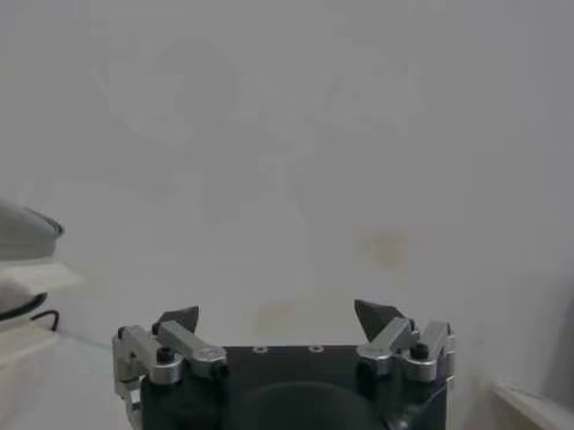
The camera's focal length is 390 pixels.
Q: Find the real distance, not the image one, between the spot at pixel (x=278, y=323) and the spot at pixel (x=167, y=172).
A: 31 cm
Q: Give me the depth of the spot at pixel (x=260, y=133).
A: 63 cm
Q: How far back from the lens is the spot at pixel (x=278, y=323)?
A: 65 cm
Q: Along the viewing direction, how far away is the spot at pixel (x=167, y=172)?
A: 63 cm
Q: Let me know the depth of the spot at pixel (x=495, y=46).
A: 65 cm
